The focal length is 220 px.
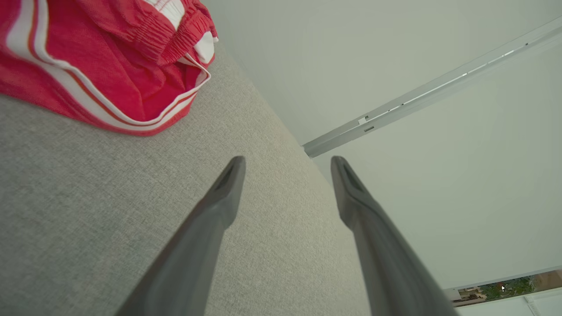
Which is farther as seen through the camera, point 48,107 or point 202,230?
point 48,107

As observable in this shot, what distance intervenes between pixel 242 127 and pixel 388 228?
249mm

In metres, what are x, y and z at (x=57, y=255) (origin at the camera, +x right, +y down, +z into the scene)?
(-0.121, 0.056, 0.109)

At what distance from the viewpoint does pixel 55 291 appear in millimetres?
103

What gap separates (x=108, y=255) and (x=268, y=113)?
1.018 feet

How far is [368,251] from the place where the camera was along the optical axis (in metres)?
0.066

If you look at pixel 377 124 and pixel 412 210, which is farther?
pixel 412 210

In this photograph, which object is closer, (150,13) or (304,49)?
(150,13)

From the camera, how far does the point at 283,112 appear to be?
30.74 inches

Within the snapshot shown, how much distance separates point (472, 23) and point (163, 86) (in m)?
0.758

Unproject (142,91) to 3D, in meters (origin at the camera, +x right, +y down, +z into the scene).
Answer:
(-0.113, -0.049, 0.172)

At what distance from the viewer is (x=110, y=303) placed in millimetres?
119

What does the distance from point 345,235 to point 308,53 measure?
521 millimetres

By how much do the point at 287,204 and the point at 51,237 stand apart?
23.6 centimetres

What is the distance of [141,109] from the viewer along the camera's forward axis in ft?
0.546

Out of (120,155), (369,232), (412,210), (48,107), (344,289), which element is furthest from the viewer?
(412,210)

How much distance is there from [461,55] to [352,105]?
32.4 centimetres

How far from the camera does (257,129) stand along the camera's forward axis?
12.71 inches

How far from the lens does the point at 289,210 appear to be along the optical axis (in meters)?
0.299

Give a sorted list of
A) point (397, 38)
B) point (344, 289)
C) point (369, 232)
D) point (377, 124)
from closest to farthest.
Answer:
point (369, 232) < point (344, 289) < point (397, 38) < point (377, 124)

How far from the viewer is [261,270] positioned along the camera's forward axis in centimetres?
21.5

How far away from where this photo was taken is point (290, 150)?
40.1 cm

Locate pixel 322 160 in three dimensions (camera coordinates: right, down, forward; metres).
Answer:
(0.168, 0.037, 0.881)
